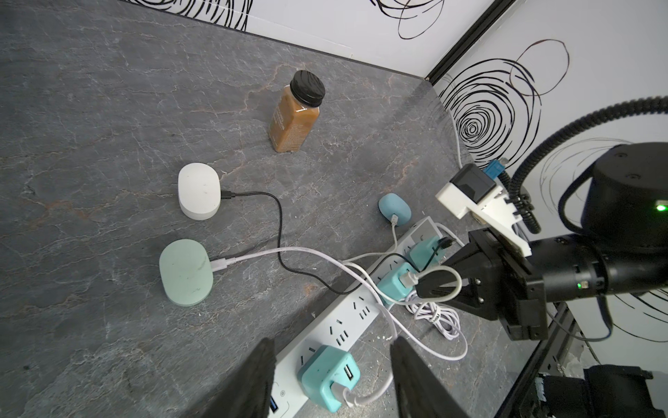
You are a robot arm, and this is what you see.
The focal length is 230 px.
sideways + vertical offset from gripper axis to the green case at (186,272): 13.6 cm to the left / 5.8 cm down
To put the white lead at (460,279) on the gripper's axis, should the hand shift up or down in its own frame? down
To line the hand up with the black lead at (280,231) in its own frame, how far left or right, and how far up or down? 6.7 cm to the left / 7.4 cm down
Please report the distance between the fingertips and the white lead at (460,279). 20.6 cm
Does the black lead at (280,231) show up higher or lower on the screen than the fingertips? higher
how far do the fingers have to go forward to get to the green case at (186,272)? 10.8 cm
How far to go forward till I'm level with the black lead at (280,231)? 20.2 cm
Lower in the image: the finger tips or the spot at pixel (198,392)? the spot at pixel (198,392)
